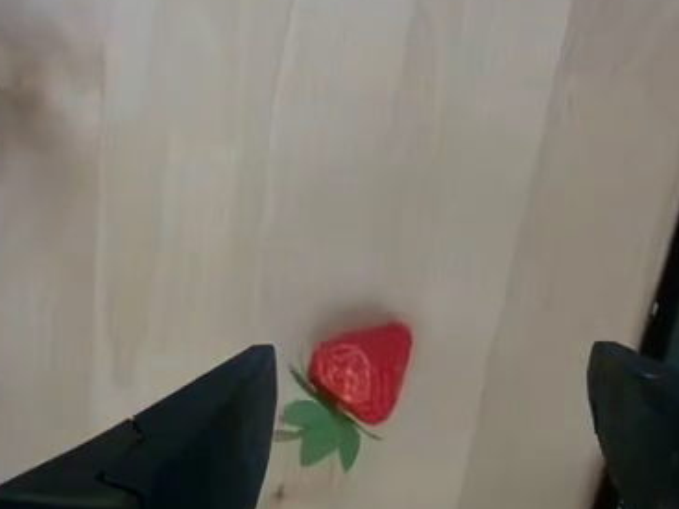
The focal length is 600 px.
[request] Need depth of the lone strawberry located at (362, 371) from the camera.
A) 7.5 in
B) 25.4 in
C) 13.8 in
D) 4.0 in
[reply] A)
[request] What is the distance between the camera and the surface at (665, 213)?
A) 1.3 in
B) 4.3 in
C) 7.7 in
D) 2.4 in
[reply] C)
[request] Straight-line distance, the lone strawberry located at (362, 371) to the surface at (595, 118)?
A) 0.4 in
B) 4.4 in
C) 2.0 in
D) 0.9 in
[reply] B)
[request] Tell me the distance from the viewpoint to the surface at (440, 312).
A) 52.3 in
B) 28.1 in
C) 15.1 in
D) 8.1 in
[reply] D)
